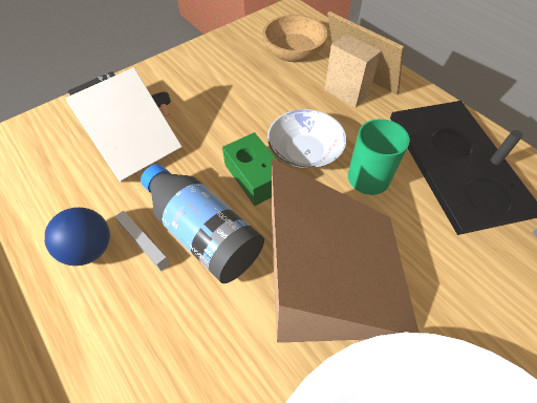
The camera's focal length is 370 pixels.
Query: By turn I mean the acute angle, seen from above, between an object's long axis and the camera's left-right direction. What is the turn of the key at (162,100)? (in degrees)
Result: 67°
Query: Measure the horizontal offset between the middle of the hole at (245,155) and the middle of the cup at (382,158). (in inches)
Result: 6 in
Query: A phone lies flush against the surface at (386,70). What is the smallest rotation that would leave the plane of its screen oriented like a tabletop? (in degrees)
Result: 68°
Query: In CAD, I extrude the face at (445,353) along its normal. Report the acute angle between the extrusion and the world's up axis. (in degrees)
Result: 23°
